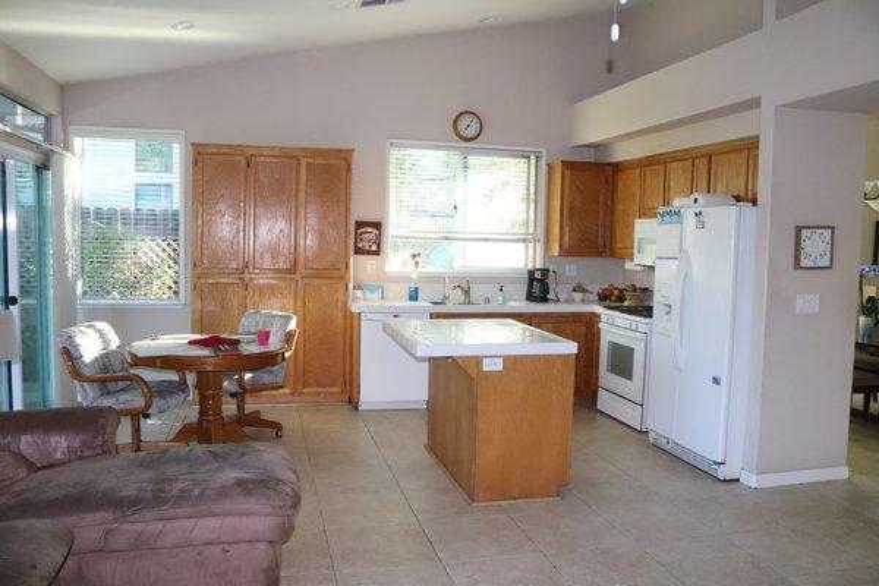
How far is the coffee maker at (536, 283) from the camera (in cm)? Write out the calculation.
Opposite edges: (538, 267), (538, 302)
Real span ≈ 33.1 cm
Apparent span = 302 − 267 = 35 px
Focal length ≈ 720 px
Depth = focal length × real span ÷ apparent span = 720 × 33.1 ÷ 35 = 680.9 cm
